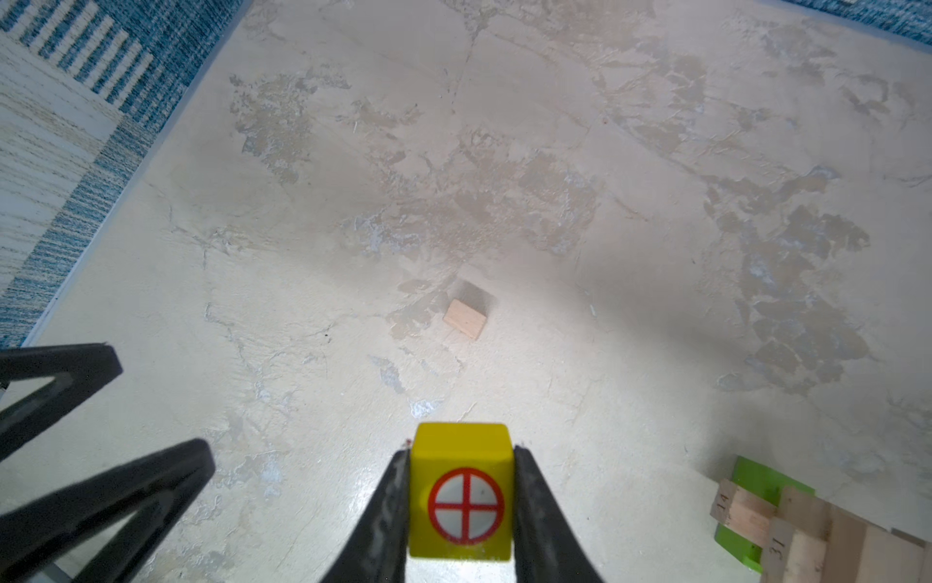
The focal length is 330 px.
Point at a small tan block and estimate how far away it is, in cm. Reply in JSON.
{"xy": [464, 318], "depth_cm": 25.3}
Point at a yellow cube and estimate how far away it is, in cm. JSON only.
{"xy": [461, 454], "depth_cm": 9.0}
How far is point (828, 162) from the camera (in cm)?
28.1
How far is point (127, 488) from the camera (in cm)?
8.3
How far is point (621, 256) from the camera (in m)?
0.28
